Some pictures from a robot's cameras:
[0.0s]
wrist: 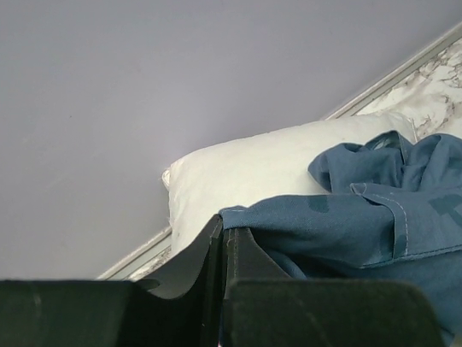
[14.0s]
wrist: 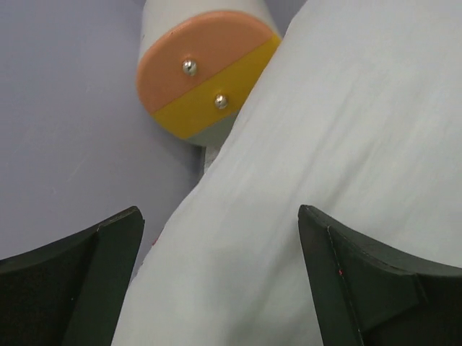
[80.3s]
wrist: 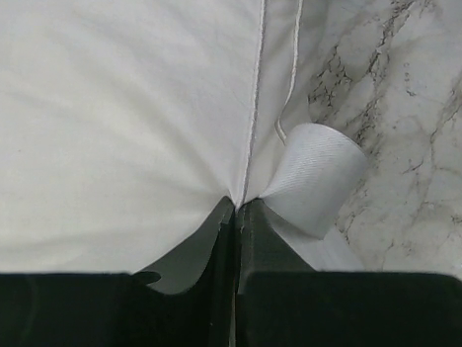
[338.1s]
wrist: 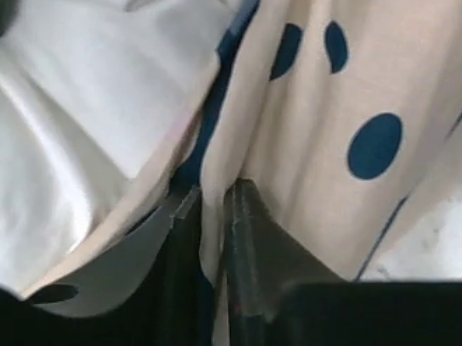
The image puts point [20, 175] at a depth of 144 mm.
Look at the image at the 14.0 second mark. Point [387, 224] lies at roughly 163 mm from the camera.
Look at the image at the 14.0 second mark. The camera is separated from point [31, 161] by 332 mm.
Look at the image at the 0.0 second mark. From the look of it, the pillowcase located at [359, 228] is 143 mm from the camera.
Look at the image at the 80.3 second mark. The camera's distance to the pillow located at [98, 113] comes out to 168 mm.
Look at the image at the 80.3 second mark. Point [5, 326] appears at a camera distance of 32 mm.
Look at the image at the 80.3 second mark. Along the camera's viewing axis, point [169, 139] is 152 mm out.
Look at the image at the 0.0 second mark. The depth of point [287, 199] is 147 mm.
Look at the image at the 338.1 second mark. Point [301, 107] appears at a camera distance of 144 mm.
